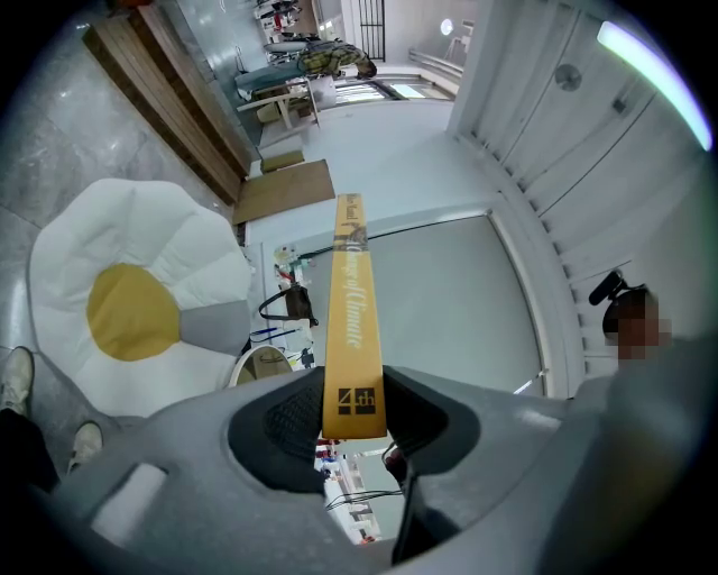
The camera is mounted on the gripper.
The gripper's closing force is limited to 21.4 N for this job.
**Question:** camera to the point at (360, 166) distance pls
Use mm. A rough figure will do.
**Answer:** 1598 millimetres

**Question:** Checking: how far is the yellow book located at (349, 297) from my camera right now in mm? A rough figure will do.
**Answer:** 122 millimetres

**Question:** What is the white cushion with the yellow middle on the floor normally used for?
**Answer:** It is used for sitting or resting on comfortably.

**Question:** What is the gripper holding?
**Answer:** A yellow book

**Question:** How far is the point at (441, 239) from where the picture was taken in mm? A rough figure will do.
**Answer:** 1499 millimetres

**Question:** camera to the point at (343, 179) distance pls
Use mm. A rough figure will do.
**Answer:** 1570 millimetres

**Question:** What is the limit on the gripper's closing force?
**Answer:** 21.4 N

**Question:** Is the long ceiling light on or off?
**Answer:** On

